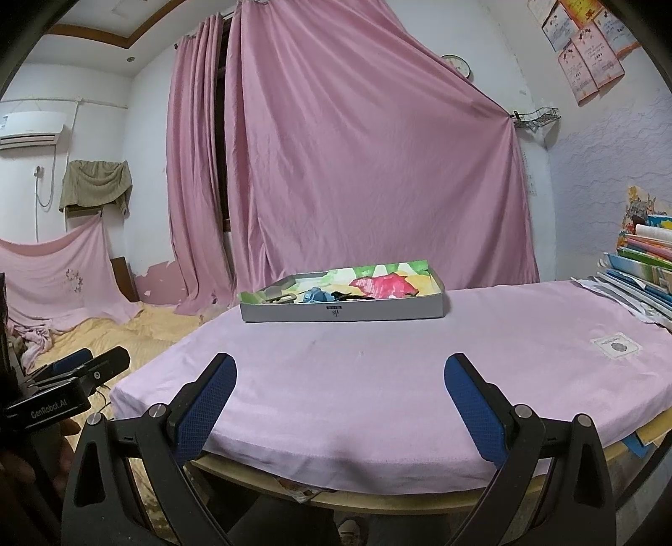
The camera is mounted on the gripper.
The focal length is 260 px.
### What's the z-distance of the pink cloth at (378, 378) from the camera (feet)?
Roughly 0.8 feet.

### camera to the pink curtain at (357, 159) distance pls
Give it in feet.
Roughly 3.7 feet.

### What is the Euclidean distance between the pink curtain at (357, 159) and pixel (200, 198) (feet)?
Roughly 3.3 feet.

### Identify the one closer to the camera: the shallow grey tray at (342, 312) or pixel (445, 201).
The shallow grey tray at (342, 312).

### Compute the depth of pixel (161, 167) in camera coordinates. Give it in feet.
Roughly 5.3 feet.

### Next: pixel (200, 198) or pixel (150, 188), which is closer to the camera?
Pixel (200, 198).

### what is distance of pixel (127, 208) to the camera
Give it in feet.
Roughly 6.1 feet.

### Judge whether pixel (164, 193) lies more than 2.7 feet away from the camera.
Yes.

